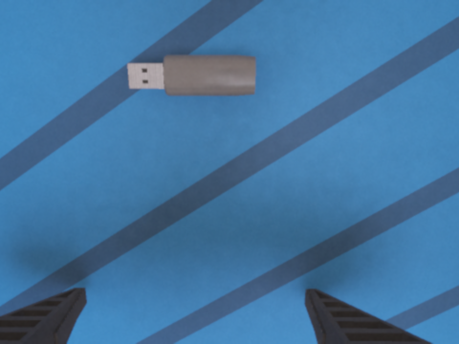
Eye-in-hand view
please estimate depth for the plug
111 mm
From fingertips to the spot at column 159, row 293, what's the distance?
18 mm
For alignment with the plug, how should the TCP move across and up or down in its own frame?
right 3 mm, up 89 mm
